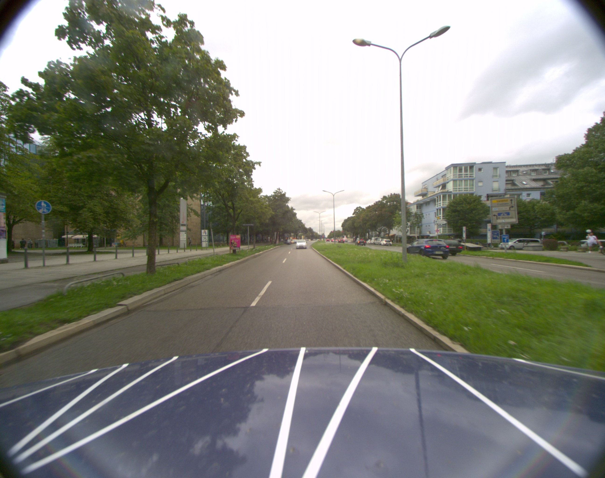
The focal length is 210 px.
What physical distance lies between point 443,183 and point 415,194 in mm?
14104

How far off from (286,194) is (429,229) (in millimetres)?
35674

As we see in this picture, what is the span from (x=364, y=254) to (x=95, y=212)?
83.0ft

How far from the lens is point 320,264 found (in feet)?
45.6

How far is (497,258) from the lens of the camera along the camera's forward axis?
15.6 meters

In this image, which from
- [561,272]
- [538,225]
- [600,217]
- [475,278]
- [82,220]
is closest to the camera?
[475,278]

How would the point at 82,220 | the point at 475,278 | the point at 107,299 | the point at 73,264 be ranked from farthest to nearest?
the point at 82,220
the point at 73,264
the point at 475,278
the point at 107,299

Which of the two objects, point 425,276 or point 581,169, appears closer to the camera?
point 425,276

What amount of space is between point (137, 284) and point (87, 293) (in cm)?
113

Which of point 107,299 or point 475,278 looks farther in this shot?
point 475,278

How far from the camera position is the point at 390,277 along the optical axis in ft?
25.5

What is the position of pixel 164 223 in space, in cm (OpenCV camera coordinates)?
(-2267, -283, 3465)

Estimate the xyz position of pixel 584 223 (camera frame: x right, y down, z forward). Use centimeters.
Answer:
(3241, -207, 2452)

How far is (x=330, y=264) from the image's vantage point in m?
13.4

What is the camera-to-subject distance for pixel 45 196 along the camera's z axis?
66.8 ft

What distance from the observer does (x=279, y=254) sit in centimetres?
2230

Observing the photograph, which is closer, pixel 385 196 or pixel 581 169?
pixel 581 169

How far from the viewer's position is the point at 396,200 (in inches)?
2107

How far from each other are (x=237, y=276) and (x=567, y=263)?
17.9m

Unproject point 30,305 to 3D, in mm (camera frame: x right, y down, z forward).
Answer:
(-6787, 1585, 5271)

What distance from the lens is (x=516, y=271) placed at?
10319mm

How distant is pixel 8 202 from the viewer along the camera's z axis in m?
13.6

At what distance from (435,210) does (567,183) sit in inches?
950
